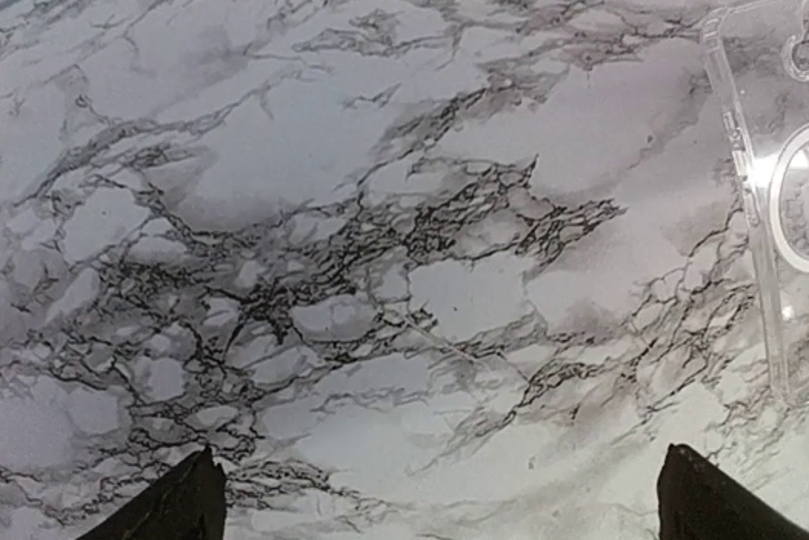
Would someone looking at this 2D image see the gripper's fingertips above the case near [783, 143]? no
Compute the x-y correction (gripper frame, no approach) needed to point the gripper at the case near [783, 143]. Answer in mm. right by 117 mm, up by 48 mm
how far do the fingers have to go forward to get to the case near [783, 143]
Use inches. approx. 3.3 in
